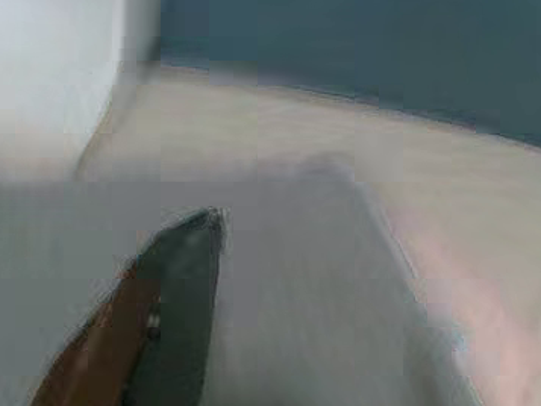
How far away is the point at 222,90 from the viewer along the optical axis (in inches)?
33.93

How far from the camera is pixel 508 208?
0.806 metres

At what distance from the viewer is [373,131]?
2.845ft

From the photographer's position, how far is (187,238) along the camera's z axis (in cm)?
10.4

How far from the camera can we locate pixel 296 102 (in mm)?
878

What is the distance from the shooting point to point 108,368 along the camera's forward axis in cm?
7.8

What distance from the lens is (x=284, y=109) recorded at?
862 millimetres

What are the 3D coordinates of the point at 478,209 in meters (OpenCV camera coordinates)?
(0.275, 0.010, 0.793)

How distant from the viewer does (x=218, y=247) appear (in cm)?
12.1

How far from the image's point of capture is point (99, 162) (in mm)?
697

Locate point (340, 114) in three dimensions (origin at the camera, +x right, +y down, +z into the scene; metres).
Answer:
(0.101, -0.128, 0.878)

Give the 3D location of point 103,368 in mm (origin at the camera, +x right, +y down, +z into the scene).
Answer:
(-19, 19, 78)
